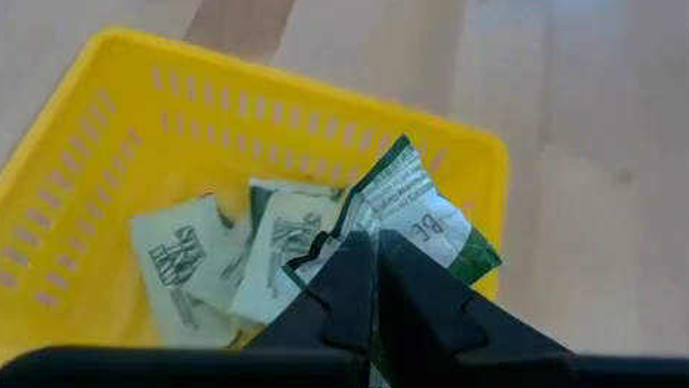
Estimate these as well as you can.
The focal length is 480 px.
Question: what is the distance from camera to the surface at (152,196) minus the distance to the yellow bin at (75,209)
Use centimeters.
Answer: 3.0

Question: How far off is the surface at (58,296) from whoever took this picture in centimeters?
Answer: 16.6

Question: Which is farther away in this picture, the surface at (127,100) or the surface at (382,75)?
Answer: surface at (382,75)

